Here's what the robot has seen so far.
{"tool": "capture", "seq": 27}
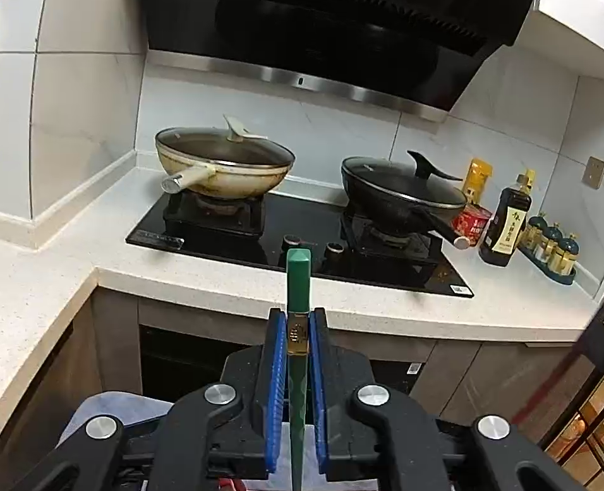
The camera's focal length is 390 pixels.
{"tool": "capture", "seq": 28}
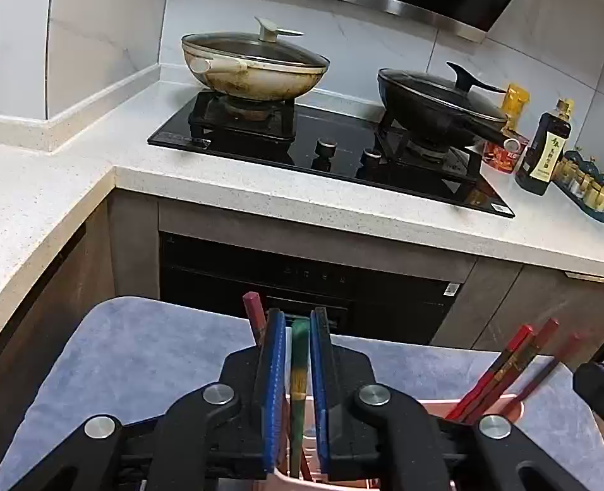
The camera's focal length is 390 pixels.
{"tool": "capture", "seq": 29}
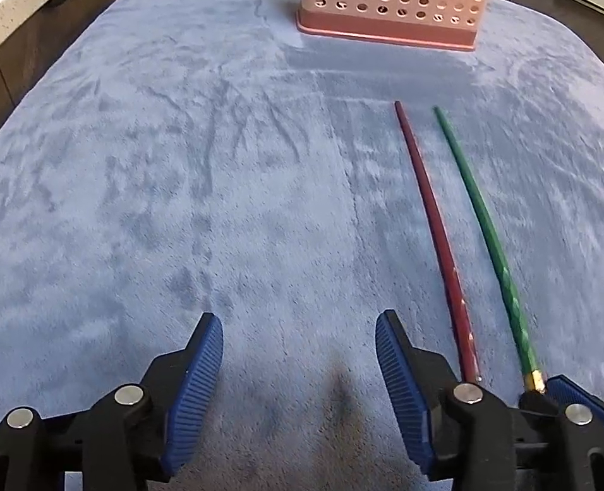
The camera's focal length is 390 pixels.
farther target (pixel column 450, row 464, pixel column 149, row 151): pixel column 149, row 151
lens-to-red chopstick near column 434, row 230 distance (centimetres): 20.8
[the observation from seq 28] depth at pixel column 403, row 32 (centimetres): 96.7
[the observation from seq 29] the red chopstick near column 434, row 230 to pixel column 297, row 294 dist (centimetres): 8.5
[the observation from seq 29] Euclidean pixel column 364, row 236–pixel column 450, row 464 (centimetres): 14.6
